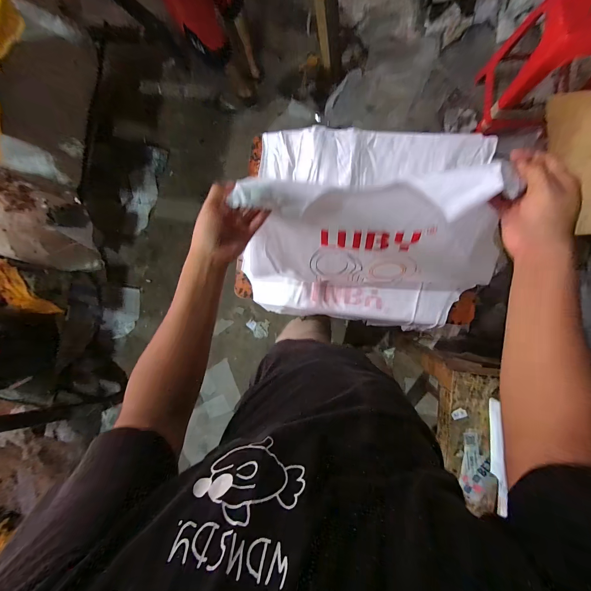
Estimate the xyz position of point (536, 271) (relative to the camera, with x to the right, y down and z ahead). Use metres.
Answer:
(0.309, -0.031, 0.345)

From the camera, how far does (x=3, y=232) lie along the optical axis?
136.8cm

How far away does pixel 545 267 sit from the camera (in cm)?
33.8

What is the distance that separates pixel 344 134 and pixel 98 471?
2.600 feet

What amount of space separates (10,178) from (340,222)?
187.3 centimetres

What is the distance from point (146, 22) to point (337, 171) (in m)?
1.856

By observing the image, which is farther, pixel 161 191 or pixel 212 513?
pixel 161 191

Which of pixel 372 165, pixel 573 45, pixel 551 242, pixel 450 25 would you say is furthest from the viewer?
pixel 450 25

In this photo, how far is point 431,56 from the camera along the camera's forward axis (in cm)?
143.1

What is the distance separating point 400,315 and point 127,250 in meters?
1.708

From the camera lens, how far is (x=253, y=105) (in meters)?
1.515

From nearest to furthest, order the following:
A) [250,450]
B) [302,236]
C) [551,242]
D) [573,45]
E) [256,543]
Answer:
1. [256,543]
2. [250,450]
3. [551,242]
4. [302,236]
5. [573,45]

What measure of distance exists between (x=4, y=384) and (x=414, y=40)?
9.090 feet

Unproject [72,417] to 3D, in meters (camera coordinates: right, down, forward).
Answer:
(-1.346, 0.733, 1.628)

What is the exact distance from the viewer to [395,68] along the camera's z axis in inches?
59.10

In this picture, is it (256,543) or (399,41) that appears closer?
(256,543)

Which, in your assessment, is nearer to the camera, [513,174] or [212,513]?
[212,513]

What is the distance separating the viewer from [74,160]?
1414 millimetres

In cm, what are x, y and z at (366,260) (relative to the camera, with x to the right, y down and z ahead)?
(14.5, -7.1, 55.0)

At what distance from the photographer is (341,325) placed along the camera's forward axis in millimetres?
1380

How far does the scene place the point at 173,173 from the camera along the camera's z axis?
1613 millimetres

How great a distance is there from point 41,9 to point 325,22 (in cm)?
126.0

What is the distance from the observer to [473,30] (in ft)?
4.398
